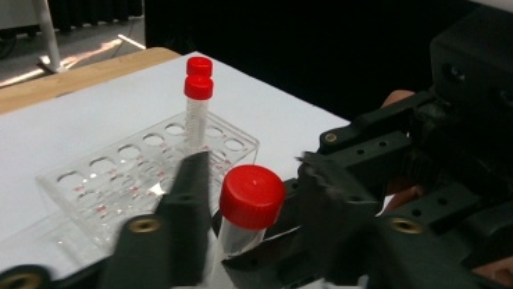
Suppose the image is mirrored across its vertical midline. Is the rack at column 142, row 172 then right or left of centre? Right
Hit the rack at column 142, row 172 from its left side, as seen in the image: would it move toward the picture's middle? Yes
